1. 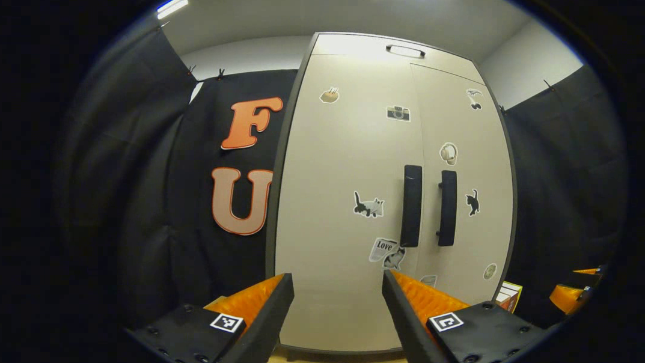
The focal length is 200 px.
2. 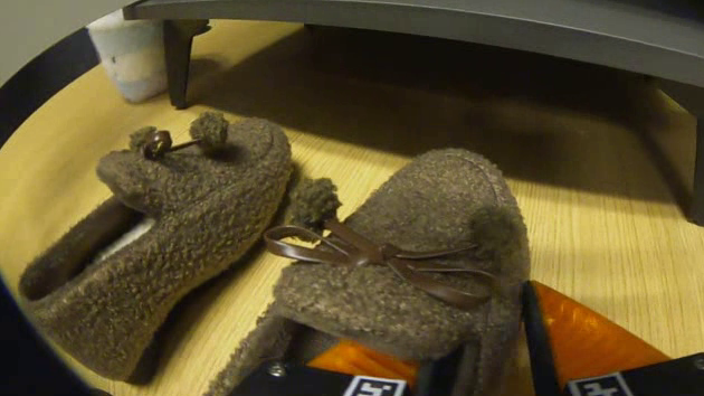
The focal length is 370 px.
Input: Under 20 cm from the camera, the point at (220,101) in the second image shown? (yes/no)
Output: no
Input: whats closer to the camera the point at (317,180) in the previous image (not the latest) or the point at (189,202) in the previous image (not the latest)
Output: The nearer one is the point at (317,180) in the previous image (not the latest).
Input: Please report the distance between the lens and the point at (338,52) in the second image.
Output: Somewhere near 41.9 cm.
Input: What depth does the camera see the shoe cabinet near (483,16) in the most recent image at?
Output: About 13.1 cm from the camera.
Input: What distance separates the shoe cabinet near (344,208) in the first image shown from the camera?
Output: 30.0 cm or so.
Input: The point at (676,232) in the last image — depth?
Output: I'd estimate 16.7 cm.
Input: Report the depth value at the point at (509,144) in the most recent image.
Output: I'd estimate 25.7 cm.
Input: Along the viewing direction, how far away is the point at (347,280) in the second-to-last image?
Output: Depth: 27.6 cm.
